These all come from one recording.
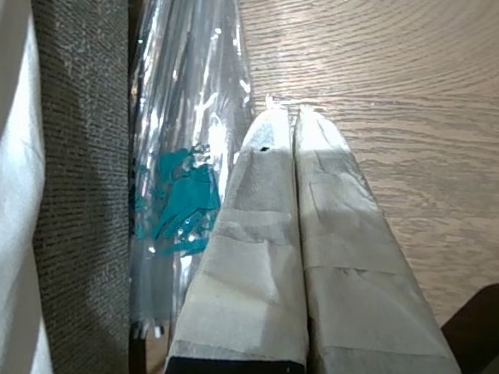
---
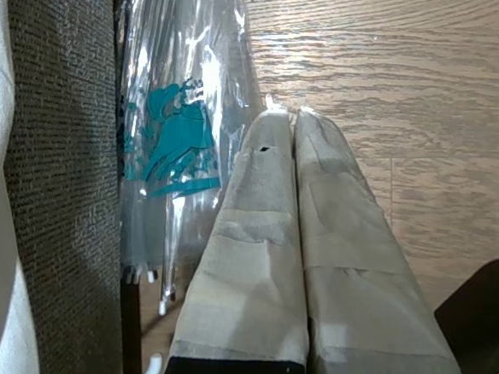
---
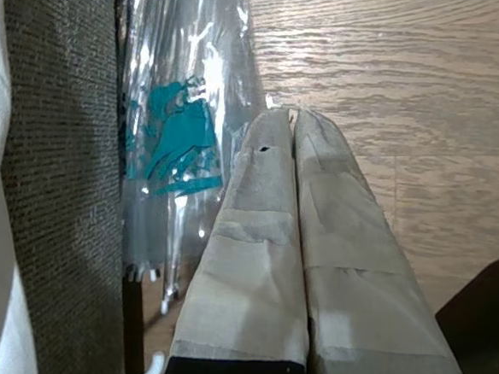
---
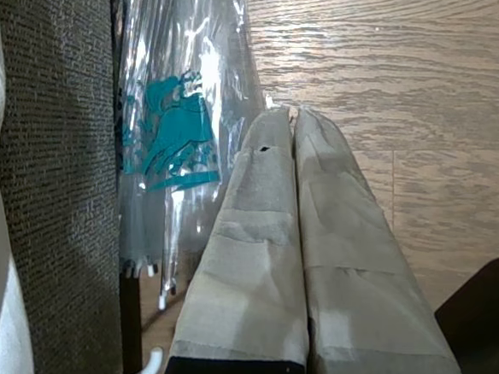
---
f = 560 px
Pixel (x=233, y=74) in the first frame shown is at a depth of 54.4 cm.
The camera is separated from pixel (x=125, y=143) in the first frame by 45.4 cm.
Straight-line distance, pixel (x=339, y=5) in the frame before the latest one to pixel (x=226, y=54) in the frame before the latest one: 13.5 cm.
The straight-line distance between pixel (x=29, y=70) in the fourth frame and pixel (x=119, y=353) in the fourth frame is 25.6 cm.
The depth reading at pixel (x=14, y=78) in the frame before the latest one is 25.5 cm.
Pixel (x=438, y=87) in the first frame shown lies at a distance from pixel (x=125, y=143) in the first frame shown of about 33.4 cm.
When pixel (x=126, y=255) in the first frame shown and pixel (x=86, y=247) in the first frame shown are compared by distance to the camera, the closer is pixel (x=86, y=247) in the first frame shown.
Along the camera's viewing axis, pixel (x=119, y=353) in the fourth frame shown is 44.6 cm out.
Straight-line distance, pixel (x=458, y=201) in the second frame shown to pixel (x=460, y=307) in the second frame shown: 10.9 cm.
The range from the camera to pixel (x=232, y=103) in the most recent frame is 48.6 cm.
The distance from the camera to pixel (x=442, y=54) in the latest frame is 53.9 cm.
